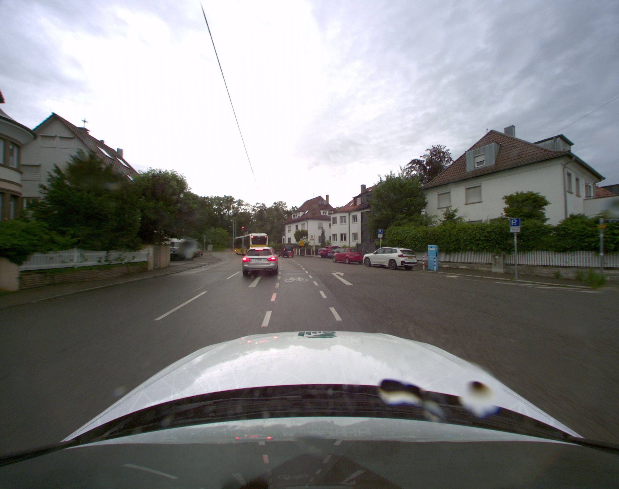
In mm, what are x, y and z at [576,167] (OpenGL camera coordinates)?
(19785, 5612, -17461)

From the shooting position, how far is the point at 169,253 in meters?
18.7

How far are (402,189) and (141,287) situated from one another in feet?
73.3

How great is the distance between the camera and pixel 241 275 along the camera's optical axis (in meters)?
10.9

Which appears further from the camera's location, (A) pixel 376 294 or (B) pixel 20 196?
(B) pixel 20 196

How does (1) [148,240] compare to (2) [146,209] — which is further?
(1) [148,240]

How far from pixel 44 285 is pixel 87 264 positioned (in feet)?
6.58

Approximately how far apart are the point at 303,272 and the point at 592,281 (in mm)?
12918

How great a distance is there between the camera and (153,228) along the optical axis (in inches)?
628

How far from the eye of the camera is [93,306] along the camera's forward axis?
5.91m

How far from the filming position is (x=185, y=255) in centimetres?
2627

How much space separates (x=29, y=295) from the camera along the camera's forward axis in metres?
7.96

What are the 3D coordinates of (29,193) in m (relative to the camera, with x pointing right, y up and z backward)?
(-23.34, 4.07, -19.03)

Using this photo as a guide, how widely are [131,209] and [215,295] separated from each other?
33.0 ft

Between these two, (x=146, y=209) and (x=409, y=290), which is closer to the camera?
(x=409, y=290)

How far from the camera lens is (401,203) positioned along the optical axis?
2317 cm

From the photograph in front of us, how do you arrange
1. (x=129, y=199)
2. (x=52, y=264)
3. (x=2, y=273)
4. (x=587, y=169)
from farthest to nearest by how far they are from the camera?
(x=587, y=169) > (x=129, y=199) > (x=52, y=264) > (x=2, y=273)

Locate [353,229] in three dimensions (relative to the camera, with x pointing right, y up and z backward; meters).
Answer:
(6.79, 2.32, -40.20)

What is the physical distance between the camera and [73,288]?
30.0 feet

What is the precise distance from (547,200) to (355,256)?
13.1 meters

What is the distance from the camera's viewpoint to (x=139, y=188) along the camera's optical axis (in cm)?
1340

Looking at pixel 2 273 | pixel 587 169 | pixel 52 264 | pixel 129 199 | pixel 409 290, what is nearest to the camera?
pixel 409 290

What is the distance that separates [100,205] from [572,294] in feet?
63.5
